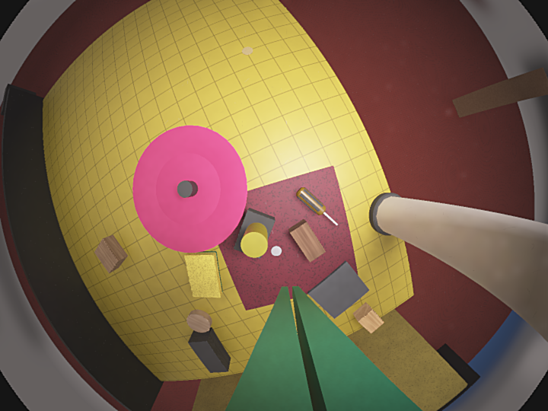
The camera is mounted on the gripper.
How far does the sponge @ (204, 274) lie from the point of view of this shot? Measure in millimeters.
351 millimeters

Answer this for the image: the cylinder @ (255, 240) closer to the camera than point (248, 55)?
Yes

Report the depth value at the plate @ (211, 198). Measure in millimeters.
359 millimeters

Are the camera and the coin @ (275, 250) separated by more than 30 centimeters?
Yes

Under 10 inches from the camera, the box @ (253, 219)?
No

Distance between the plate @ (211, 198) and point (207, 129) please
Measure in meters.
0.128 meters

